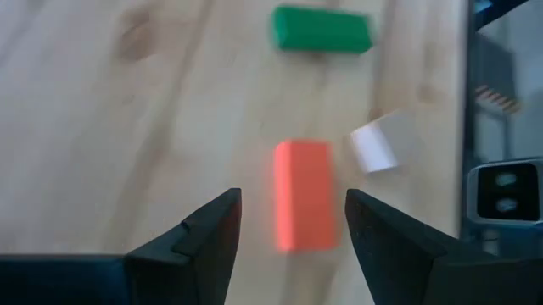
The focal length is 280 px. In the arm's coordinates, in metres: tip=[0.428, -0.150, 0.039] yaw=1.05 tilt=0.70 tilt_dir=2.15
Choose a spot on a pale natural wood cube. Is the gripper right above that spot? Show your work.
Pale natural wood cube: at (375, 147)
Where the gripper would land: (258, 211)
Offset right in the image ~ 0.074 m
Offset up in the image ~ 0.041 m
Image right, in the arm's axes = (cos(yaw), sin(yaw)) = (cos(1.05), sin(1.05)) = (0.498, 0.867)
Image up, in the arm's axes = (-sin(yaw), cos(yaw)) = (-0.867, 0.498)
Move = offset right * image right + offset up * image up = 0.074 * (0.498, 0.867) + 0.041 * (-0.867, 0.498) = (0.001, 0.085) m
Goal = tip + move = (0.428, -0.150) + (0.001, 0.085) = (0.429, -0.065) m
Distance to move = sqrt(0.001**2 + 0.085**2) = 0.085 m
Lined up (within 0.02 m)? 0.085 >= 0.02, so no
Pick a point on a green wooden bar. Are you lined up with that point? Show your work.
Green wooden bar: at (321, 30)
Where the gripper would land: (258, 211)
Offset right in the image ~ 0.038 m
Offset up in the image ~ 0.120 m
Image right, in the arm's axes = (cos(yaw), sin(yaw)) = (cos(1.05), sin(1.05)) = (0.498, 0.867)
Image up, in the arm's axes = (-sin(yaw), cos(yaw)) = (-0.867, 0.498)
Move = offset right * image right + offset up * image up = 0.038 * (0.498, 0.867) + 0.120 * (-0.867, 0.498) = (-0.085, 0.093) m
Goal = tip + move = (0.428, -0.150) + (-0.085, 0.093) = (0.343, -0.057) m
Distance to move = sqrt((-0.085)**2 + 0.093**2) = 0.126 m
Lined up (within 0.02 m)? 0.126 >= 0.02, so no
